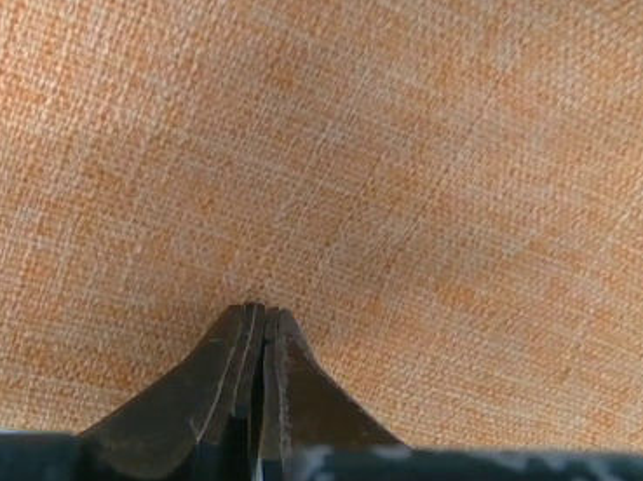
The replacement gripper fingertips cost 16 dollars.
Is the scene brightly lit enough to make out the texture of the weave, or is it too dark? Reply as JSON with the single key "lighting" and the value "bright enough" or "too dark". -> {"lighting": "bright enough"}
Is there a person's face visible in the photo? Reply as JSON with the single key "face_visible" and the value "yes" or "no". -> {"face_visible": "no"}
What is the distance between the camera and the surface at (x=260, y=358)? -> About 108 mm.
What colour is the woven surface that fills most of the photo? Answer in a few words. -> Orange-tan
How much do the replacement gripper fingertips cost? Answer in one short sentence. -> The replacement gripper fingertips cost 16 dollars.
